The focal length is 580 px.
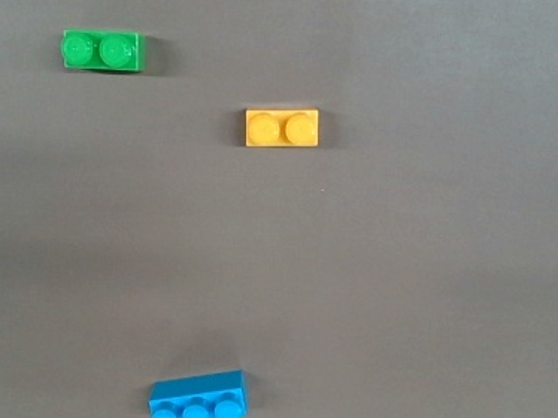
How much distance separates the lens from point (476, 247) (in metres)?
0.579

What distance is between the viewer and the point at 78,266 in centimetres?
56.3

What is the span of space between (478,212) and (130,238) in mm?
338

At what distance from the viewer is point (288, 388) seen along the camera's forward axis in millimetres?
606

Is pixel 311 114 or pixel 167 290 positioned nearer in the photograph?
pixel 311 114

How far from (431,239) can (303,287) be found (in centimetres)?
13.3

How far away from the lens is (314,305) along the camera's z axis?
0.585 m

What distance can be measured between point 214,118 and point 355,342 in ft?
0.879

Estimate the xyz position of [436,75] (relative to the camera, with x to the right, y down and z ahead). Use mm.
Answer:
(141, -120, 539)

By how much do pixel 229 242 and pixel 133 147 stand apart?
129mm

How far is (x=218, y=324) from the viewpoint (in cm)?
58.5

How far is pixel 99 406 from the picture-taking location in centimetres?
60.1

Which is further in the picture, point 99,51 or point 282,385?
point 282,385

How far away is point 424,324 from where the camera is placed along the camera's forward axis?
59.6 centimetres

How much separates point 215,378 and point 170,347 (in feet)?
0.187

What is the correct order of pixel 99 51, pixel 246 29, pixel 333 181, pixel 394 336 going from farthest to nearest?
pixel 394 336 → pixel 333 181 → pixel 246 29 → pixel 99 51

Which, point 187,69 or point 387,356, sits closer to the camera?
point 187,69

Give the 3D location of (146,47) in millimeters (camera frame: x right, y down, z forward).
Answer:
(-120, -145, 520)

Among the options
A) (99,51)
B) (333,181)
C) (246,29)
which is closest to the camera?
(99,51)

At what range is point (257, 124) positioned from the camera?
1.634 ft

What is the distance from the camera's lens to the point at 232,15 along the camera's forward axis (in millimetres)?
517

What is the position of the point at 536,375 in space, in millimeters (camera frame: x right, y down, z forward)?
(268, 174, 615)

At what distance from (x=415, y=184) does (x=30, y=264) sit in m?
0.386
